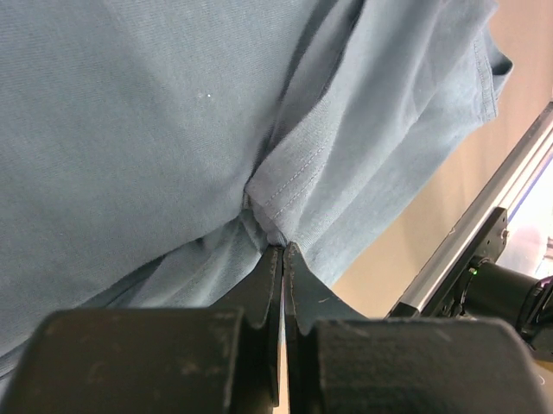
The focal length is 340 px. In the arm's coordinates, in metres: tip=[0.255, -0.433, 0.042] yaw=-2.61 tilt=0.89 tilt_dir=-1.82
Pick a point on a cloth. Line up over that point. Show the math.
Cloth: at (294, 185)
Spot straight below the gripper: (262, 241)
Error right in the image ≈ 0.008 m
Error up in the image ≈ 0.028 m
Image right, in the arm's axes = (cos(yaw), sin(yaw)) = (cos(-2.61), sin(-2.61)) = (-0.862, -0.507)
Image up, in the arm's axes = (-sin(yaw), cos(yaw)) = (0.507, -0.862)
Move = error right × image right + error up × image up = 0.008 × (-0.862, -0.507) + 0.028 × (0.507, -0.862) = (0.007, -0.028) m
New position = tip + move = (0.255, -0.433) + (0.007, -0.028) = (0.262, -0.461) m
Distance to move = √(0.007² + (-0.028)²) = 0.029 m
Lined up before the move (within 0.02 m)? 0.029 ≥ 0.02, so no
